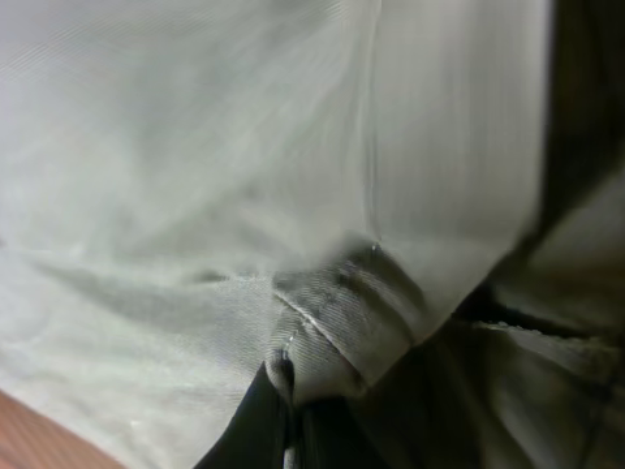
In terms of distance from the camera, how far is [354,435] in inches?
2.43

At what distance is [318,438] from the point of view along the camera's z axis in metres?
0.06

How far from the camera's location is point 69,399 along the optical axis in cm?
22.2

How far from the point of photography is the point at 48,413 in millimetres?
231

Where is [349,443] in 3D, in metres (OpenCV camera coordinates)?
(0.005, 0.029, 0.060)

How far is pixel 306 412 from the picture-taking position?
0.221 ft

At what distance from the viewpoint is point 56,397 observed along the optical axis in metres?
0.23

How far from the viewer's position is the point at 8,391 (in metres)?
0.25

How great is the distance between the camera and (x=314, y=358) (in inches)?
3.50

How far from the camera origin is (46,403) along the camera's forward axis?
0.760 ft
